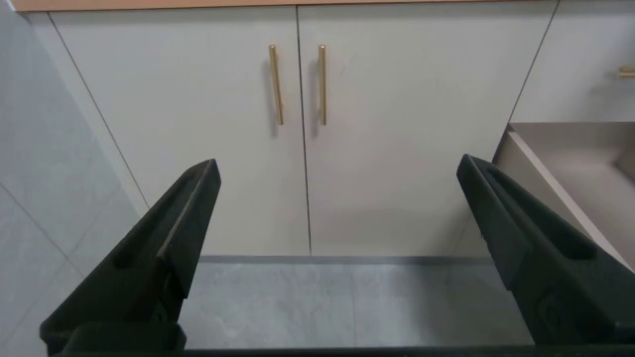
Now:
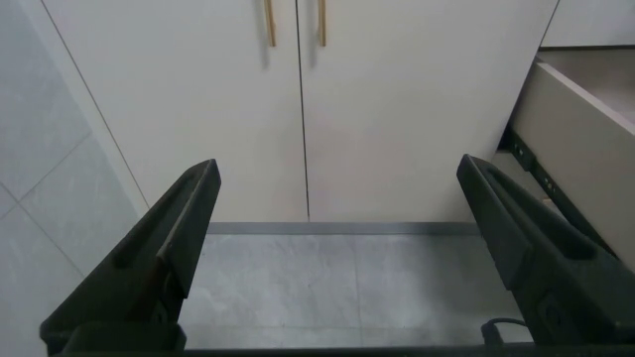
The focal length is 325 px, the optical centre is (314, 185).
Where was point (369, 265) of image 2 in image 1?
[365, 293]
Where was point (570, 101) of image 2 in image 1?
[533, 173]
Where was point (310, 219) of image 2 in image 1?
[311, 253]
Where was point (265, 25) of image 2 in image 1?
[274, 105]
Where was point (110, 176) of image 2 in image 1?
[135, 220]
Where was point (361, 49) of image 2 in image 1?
[357, 122]
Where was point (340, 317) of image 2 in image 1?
[339, 343]
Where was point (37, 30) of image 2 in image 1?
[79, 108]
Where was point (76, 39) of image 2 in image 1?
[111, 114]
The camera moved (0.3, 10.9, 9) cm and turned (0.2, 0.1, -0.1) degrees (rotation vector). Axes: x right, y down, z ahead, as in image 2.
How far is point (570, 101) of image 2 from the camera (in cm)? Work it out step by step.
In image 1: (533, 173)
Lens distortion: small
With the camera's turn undone = (533, 173) rotated by (-0.2, -0.1, 0.1) degrees = (532, 175)
Disparity in y = 175 − 101 = 74 px
Pixels from centre = 175 − 185 = -10 px
Depth = (focal length × move down − pixels from centre × move ahead) / disparity = (325 × 10.9 − (-10) × 9) / 74 = (3542.5 − (-90)) / 74 = 3632.5 / 74 = 49.1 cm
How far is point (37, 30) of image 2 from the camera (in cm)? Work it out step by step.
In image 1: (79, 108)
Lens distortion: small
With the camera's turn undone = (79, 108) rotated by (-0.2, -0.1, 0.1) degrees = (78, 109)
Disparity in y = 109 − 30 = 79 px
Pixels from centre = 109 − 185 = -76 px
Depth = (focal length × move down − pixels from centre × move ahead) / disparity = (325 × 10.9 − (-76) × 9) / 79 = (3542.5 − (-684)) / 79 = 4226.5 / 79 = 53.5 cm
